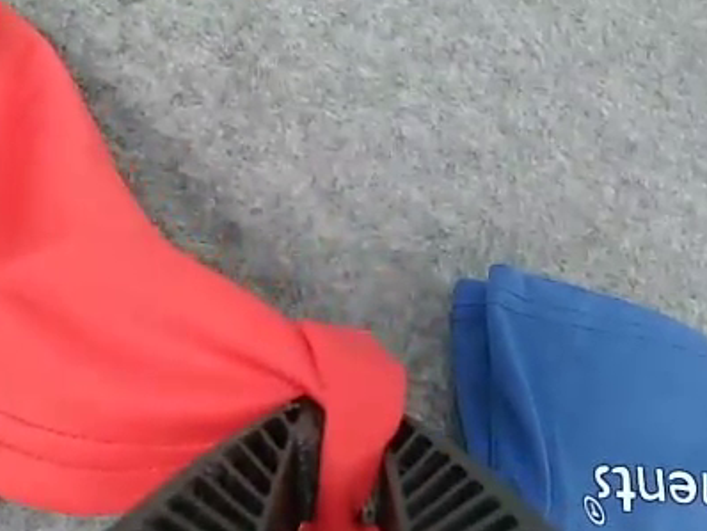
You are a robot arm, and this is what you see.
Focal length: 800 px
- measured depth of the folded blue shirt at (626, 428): 335mm
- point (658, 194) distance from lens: 417mm
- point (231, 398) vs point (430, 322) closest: point (231, 398)
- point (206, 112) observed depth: 347mm
